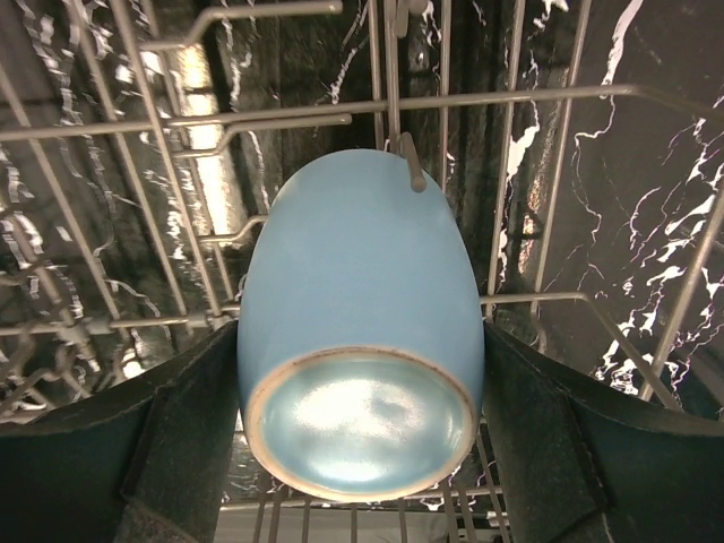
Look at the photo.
**Question:** Sideways move to line up with the rack seen at (76, 333), please.
A: 16.0 centimetres to the left B: 16.0 centimetres to the right
**Answer:** A

**Question:** Does the light blue mug seen at (360, 319) lie closer than 6.2 centimetres to the tips of the claw?
A: No B: Yes
**Answer:** B

**Question:** What forward advance puts the fingertips level with the rack seen at (76, 333)?
A: 21.7 centimetres B: 8.5 centimetres C: 13.6 centimetres D: 5.3 centimetres
**Answer:** D

